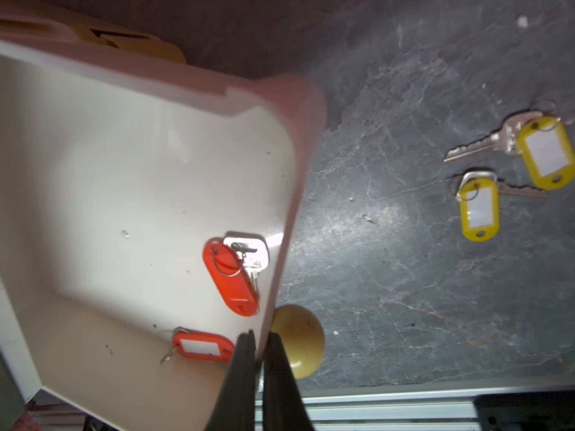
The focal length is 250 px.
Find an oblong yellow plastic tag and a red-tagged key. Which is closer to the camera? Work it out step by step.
Oblong yellow plastic tag: at (478, 194), depth ~ 17.9 cm
Red-tagged key: at (223, 262), depth ~ 12.7 cm
Compare the depths: 12.7 < 17.9
Closer to the camera: red-tagged key
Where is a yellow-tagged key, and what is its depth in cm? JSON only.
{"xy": [543, 142], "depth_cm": 15.9}
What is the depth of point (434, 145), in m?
0.178
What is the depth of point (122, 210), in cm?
13.2
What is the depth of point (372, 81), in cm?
17.3
